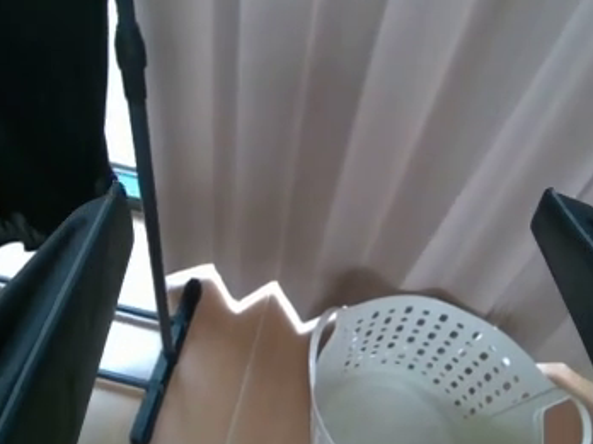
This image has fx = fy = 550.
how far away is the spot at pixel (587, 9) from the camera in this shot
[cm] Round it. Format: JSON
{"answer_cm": 66}
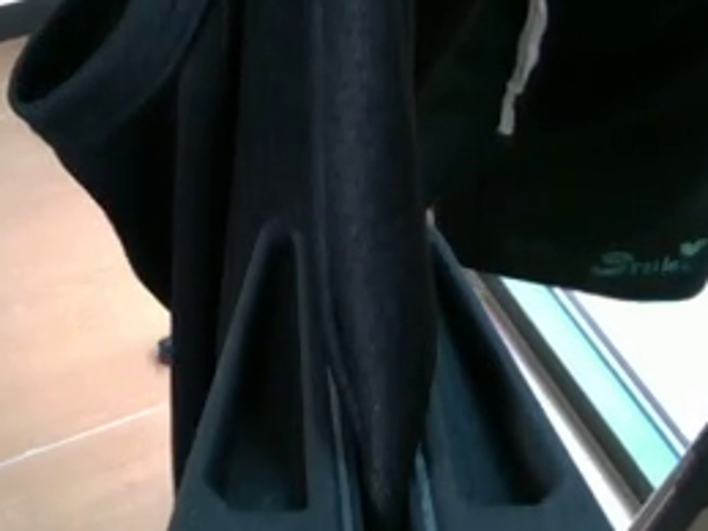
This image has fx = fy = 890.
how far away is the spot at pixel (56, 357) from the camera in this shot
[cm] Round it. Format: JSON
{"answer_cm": 138}
